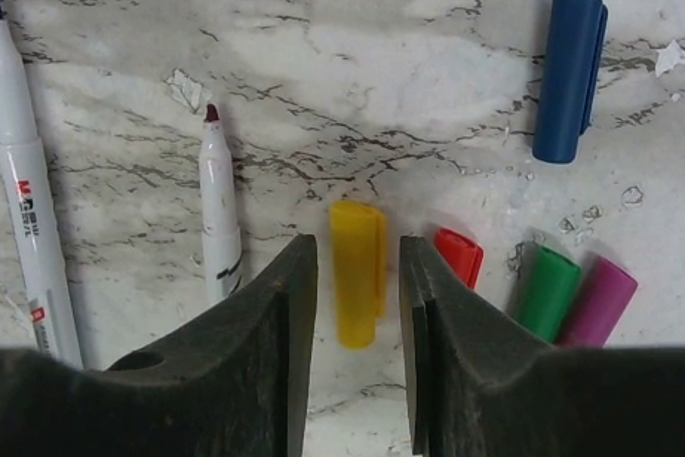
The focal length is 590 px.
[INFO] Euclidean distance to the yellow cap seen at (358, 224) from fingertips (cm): 0.6
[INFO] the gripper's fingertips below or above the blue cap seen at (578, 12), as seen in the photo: below
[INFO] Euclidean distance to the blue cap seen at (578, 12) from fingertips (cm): 7.7
